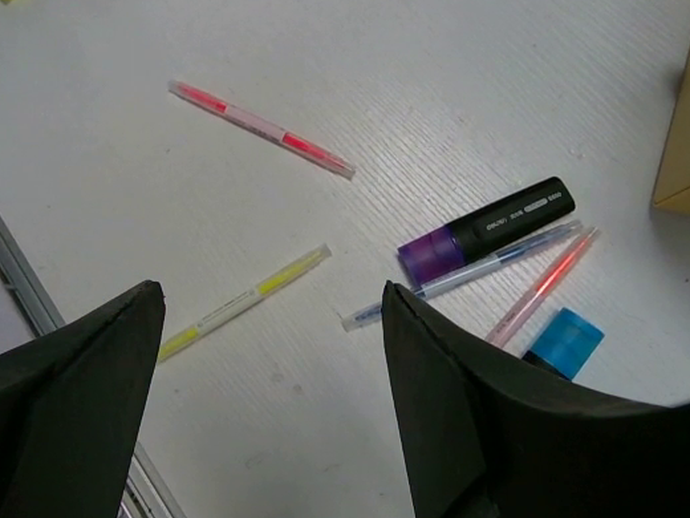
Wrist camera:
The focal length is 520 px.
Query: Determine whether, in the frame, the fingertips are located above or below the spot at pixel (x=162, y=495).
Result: above
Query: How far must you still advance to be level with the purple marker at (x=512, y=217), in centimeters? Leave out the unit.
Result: 12.2
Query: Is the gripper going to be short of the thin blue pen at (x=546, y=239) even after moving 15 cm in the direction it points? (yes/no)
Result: no
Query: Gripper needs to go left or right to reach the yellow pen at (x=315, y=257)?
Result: right
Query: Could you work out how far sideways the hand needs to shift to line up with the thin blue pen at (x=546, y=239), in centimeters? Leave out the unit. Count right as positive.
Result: +15.6
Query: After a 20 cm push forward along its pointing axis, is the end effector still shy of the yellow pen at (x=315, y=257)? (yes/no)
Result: no
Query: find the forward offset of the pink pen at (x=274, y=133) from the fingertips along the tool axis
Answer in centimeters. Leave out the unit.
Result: 19.9
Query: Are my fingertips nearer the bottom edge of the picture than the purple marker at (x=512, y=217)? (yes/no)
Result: yes
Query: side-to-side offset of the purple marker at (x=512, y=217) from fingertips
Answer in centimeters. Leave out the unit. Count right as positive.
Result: +13.5
